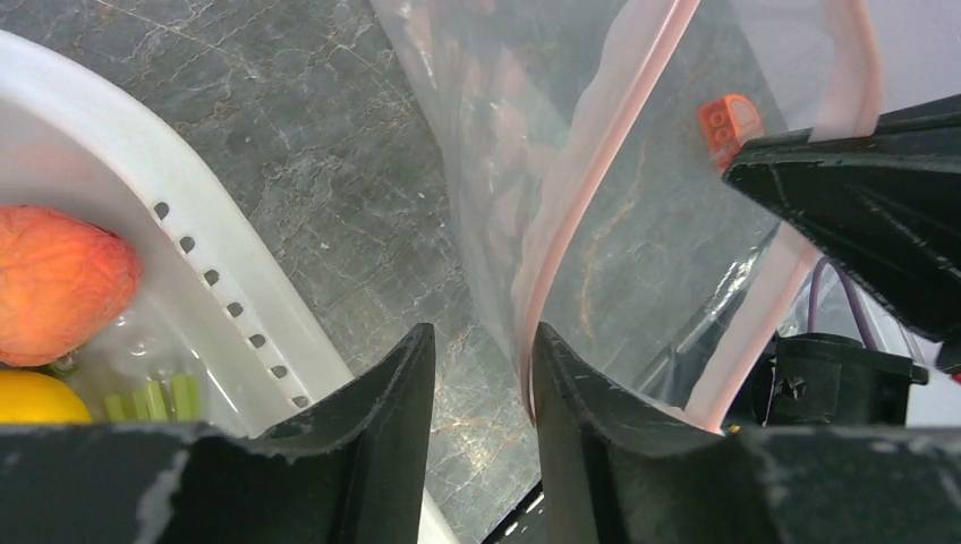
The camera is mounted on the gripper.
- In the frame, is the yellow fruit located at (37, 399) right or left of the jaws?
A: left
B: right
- A
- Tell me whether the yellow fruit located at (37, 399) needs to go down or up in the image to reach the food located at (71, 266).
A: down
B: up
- B
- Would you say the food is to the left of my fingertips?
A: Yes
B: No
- A
